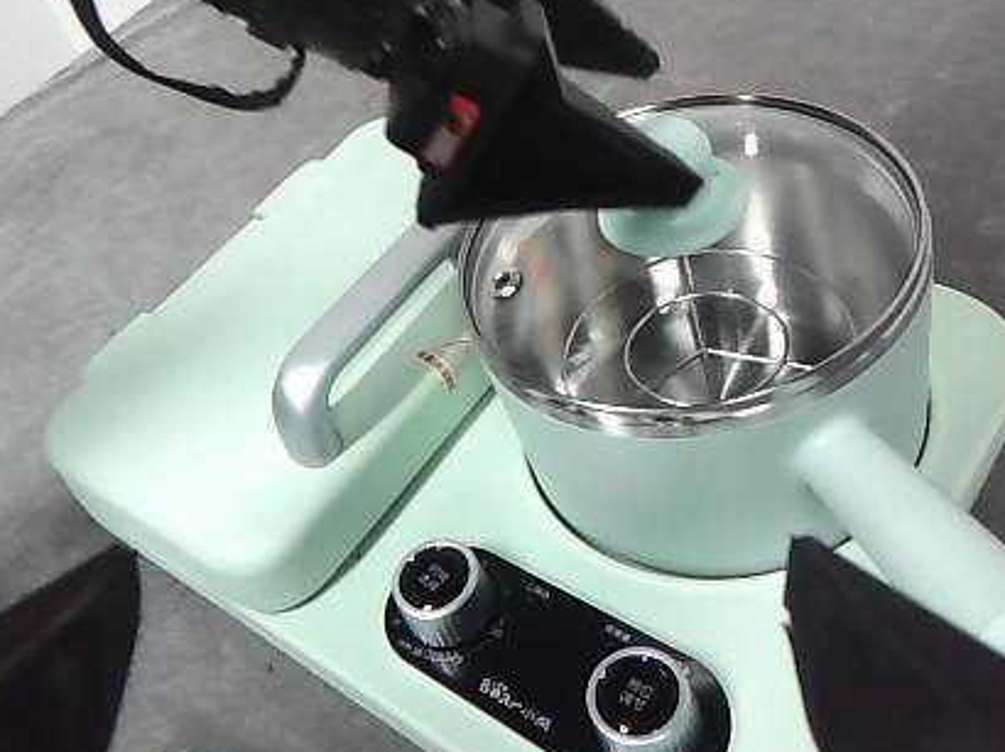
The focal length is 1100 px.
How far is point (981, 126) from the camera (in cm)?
58.2
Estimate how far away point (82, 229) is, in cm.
77.6
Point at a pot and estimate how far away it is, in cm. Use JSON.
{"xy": [704, 366], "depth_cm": 38.4}
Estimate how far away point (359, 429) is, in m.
0.43
